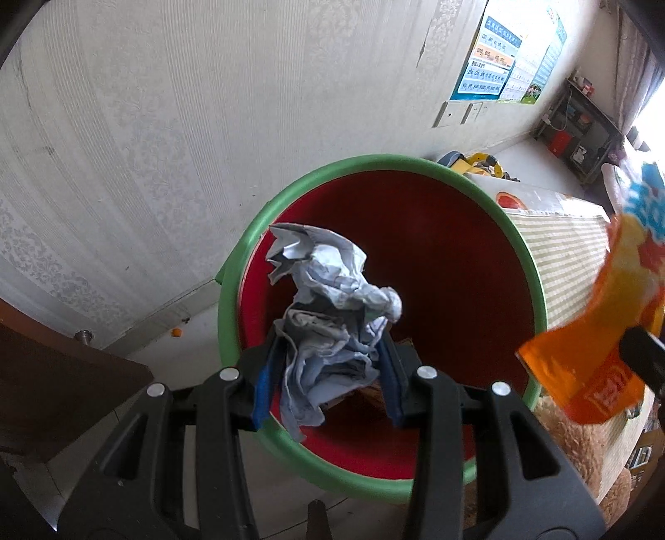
what is distance of pixel <272, 60> to the camera
I need it in inches. Number only. -> 9.5
the camera and pixel <211, 203> more than 9.9 inches apart? -> yes
Is pixel <391, 234> nearer the camera than pixel <499, 309>, or is it the reverse? -> pixel <499, 309>
how far pixel <499, 309> from pixel <211, 203>
I need it in inches. Number only. -> 16.4
Using depth, how far is pixel <136, 177> from pixel <391, 234>? I need it in inches. Number only. -> 12.7
Would pixel <136, 177> be more than 5.3 inches from the camera in this shot? -> yes
What's the range from the camera to pixel <462, 298>? I need it in inches. Number only. -> 9.0
